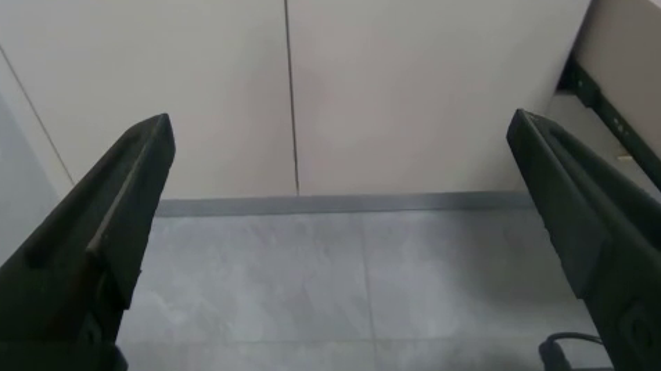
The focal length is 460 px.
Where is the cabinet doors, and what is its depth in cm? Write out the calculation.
Location: (424, 18)
Endpoints: (290, 43), (571, 43)
Size in pixels = 571 - 290 = 281 px
True size ~ 39.1 cm
Distance from the camera = focal length * true size / size in pixels = 460 * 39.1 / 281 = 64.0 cm
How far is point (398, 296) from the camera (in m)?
0.812
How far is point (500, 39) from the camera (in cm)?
62.4
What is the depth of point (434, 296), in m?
0.810
